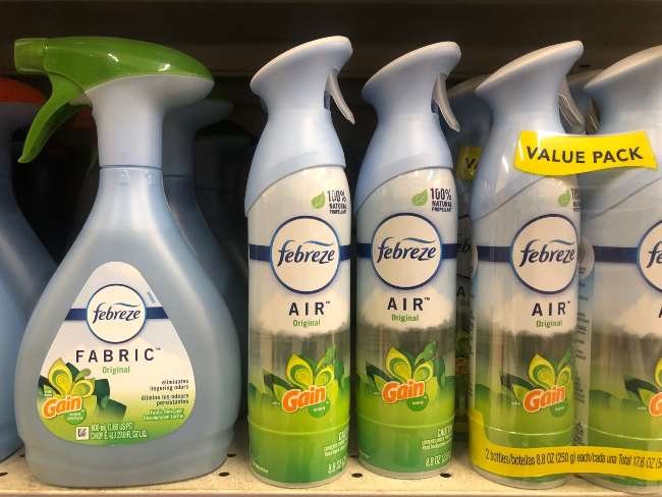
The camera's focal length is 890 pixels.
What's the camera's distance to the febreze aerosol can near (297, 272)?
approx. 47.7 cm
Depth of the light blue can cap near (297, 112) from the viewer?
approx. 48.5 cm
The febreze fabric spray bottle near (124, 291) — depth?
approx. 48.8 cm
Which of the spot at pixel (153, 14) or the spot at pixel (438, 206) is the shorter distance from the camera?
the spot at pixel (438, 206)
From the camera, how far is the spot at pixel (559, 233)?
approx. 48.4 cm
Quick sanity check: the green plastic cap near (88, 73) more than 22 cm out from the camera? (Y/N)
Y
